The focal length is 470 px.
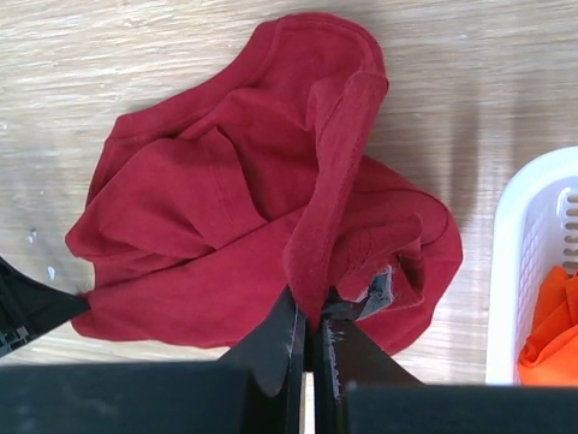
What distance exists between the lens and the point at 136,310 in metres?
0.45

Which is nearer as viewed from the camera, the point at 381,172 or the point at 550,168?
the point at 550,168

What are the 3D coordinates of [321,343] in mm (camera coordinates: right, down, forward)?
(7, 26, 97)

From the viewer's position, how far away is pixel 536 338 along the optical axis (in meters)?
0.27

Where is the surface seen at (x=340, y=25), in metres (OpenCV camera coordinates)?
(0.034, -0.125, 0.311)

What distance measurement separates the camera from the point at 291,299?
0.404ft

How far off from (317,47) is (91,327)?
1.187 ft

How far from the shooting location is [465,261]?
34.5 cm

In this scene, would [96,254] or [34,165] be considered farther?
[34,165]

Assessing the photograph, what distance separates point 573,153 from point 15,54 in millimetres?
467

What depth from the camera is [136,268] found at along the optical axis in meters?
0.43

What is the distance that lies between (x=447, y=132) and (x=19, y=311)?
0.40 metres

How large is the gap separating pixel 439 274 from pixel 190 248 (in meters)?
0.20

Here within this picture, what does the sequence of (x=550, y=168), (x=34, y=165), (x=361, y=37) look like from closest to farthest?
(x=550, y=168) → (x=361, y=37) → (x=34, y=165)

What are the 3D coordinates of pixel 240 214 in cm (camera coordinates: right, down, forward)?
(-3.6, -0.2, 36.1)

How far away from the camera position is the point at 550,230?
0.30 meters

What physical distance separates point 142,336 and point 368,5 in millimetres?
353

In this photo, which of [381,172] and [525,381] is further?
[381,172]

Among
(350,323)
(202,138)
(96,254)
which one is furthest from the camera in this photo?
(96,254)

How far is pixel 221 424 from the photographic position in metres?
0.03

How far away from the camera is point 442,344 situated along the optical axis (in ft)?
1.22

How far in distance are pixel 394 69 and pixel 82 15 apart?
0.882 feet

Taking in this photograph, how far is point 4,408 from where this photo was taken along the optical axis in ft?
0.11
